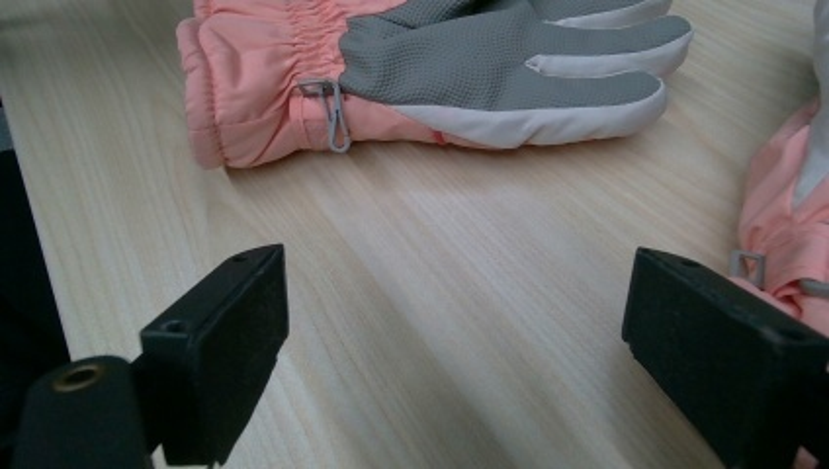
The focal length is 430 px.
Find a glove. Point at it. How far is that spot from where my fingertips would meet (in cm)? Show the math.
Where the fingertips would meet: at (447, 259), depth ≈ 11.2 cm
Glove: at (440, 67), depth ≈ 15.8 cm
Ahead = object depth − fingertip depth = 15.8 − 11.2 = 4.6 cm
Right of the fingertips ≈ 0.1 cm
Down from the fingertips ≈ -6.9 cm
Straight-line distance = √(ahead² + right² + down²) = √(4.6² + 0.1² + (-6.9)²) = 8.3 cm
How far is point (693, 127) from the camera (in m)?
0.179
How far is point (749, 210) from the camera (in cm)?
13.8
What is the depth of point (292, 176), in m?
0.187
